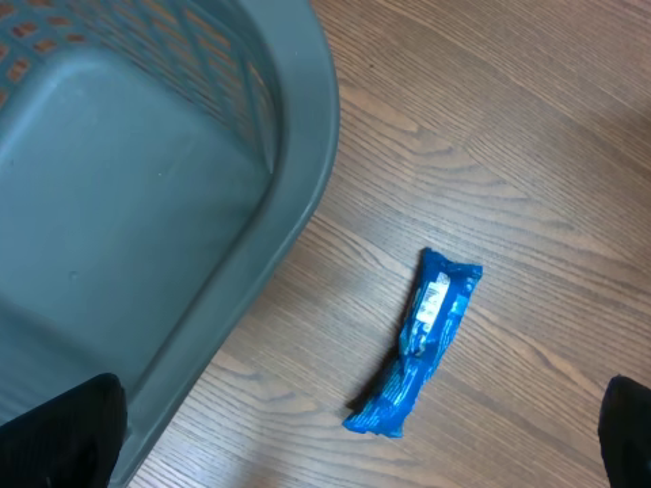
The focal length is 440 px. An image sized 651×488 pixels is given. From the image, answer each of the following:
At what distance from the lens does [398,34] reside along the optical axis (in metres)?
0.424

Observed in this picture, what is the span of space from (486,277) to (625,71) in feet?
0.842

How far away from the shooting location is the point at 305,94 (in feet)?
0.476

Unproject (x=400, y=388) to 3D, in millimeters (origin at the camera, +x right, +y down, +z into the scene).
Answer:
(71, 136, 410)

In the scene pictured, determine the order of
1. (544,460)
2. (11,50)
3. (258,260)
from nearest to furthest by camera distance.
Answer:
(258,260) < (11,50) < (544,460)

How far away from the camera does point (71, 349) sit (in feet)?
1.385

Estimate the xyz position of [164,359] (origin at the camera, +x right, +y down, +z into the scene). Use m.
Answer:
(-0.054, 0.039, 0.153)

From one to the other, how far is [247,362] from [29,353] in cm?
19.4

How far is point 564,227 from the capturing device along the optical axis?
0.424 metres

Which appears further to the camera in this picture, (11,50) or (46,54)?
(46,54)

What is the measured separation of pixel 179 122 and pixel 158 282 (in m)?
0.149

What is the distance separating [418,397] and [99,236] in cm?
33.9

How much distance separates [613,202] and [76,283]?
1.729 feet

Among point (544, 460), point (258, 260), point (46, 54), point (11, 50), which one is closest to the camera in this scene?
point (258, 260)

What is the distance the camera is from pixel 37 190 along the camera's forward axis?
421 mm

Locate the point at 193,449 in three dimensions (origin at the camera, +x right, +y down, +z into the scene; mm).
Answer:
(-127, 200, 437)

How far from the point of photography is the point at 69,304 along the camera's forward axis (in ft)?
1.385

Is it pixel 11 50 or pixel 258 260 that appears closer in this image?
pixel 258 260

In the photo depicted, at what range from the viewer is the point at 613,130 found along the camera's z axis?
422 mm

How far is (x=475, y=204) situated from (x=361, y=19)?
0.211 metres

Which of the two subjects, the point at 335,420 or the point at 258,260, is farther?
the point at 335,420

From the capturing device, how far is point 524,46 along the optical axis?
42.3cm

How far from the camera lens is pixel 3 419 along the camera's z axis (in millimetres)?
420
